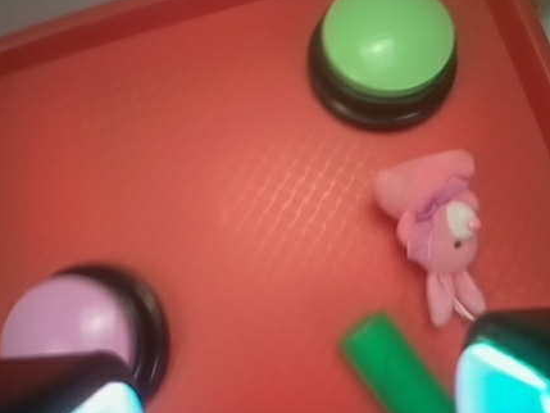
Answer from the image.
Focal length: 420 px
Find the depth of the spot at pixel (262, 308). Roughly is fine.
About 24 cm.
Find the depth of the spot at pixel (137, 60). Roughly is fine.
About 29 cm.
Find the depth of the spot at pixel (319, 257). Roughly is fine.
About 24 cm.
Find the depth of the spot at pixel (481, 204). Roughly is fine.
About 24 cm.
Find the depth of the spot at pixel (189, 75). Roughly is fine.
About 28 cm.
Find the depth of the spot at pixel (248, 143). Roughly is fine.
About 26 cm.
